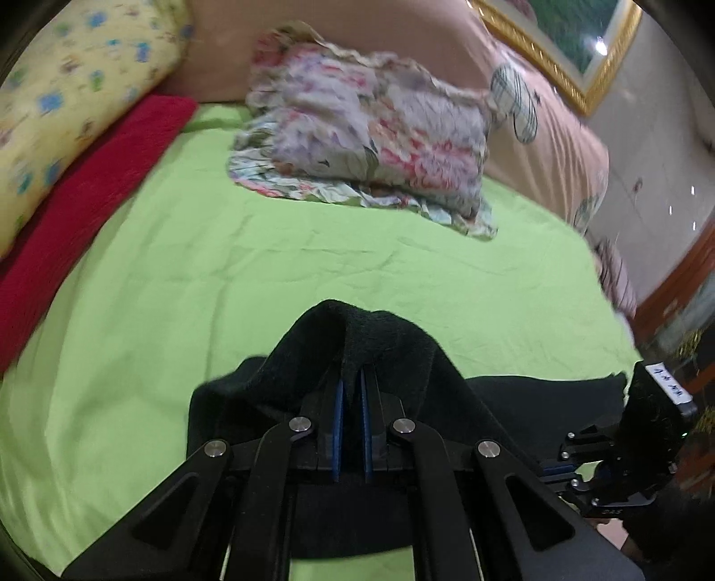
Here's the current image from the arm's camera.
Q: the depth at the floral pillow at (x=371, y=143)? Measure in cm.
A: 34.6cm
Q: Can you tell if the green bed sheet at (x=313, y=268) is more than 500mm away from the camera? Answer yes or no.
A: No
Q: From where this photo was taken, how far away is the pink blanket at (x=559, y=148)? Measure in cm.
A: 54.2cm
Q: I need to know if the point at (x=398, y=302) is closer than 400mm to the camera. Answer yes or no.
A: Yes
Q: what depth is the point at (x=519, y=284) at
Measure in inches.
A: 17.7in
